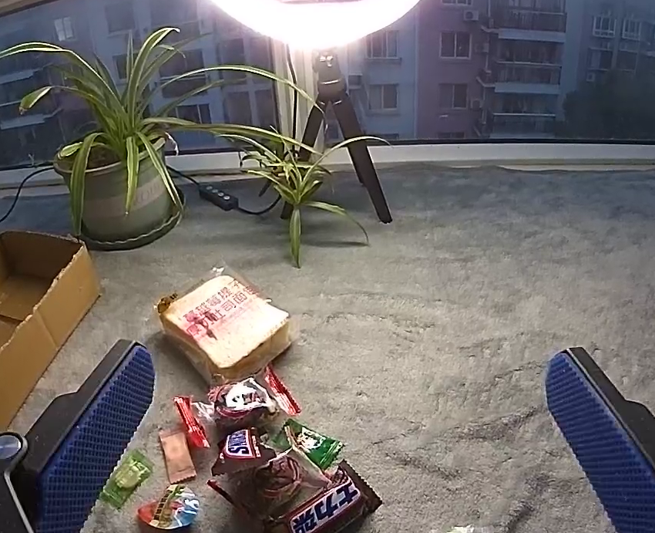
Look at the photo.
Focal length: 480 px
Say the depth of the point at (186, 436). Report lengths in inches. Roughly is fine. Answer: 14 inches
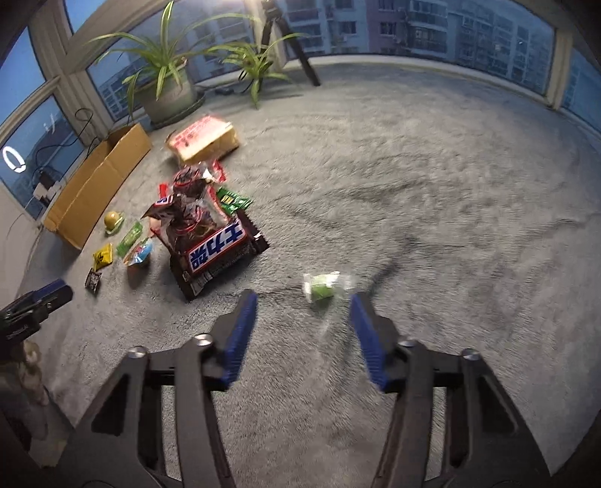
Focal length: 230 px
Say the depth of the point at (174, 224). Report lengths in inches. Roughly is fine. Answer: 7 inches
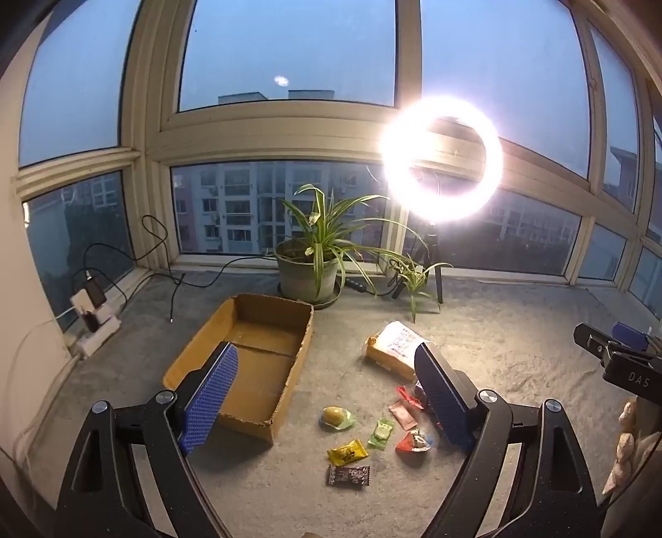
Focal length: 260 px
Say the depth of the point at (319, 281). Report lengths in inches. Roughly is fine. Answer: 18 inches
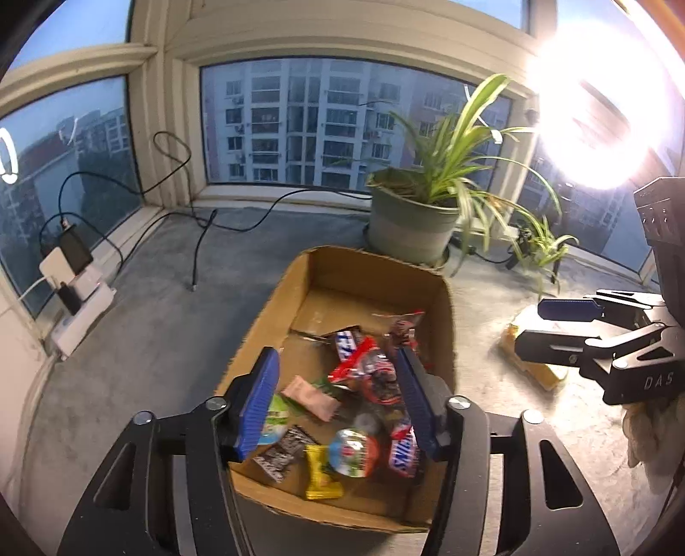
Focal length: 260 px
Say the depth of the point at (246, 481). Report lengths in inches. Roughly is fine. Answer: 6 inches
